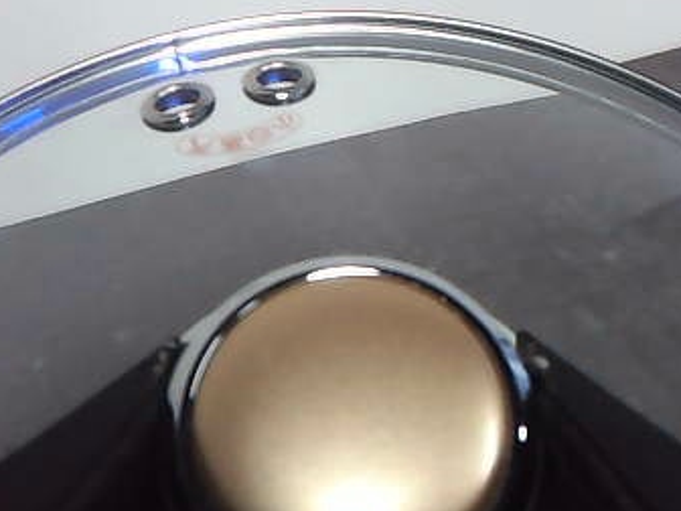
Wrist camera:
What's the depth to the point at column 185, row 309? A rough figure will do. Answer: It's about 77cm away.
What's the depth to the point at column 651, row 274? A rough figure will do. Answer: It's about 77cm away.
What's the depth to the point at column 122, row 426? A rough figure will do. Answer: It's about 11cm away.
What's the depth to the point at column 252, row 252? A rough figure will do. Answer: It's about 82cm away.
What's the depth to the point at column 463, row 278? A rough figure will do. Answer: It's about 77cm away.
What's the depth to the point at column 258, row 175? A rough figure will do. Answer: It's about 91cm away.
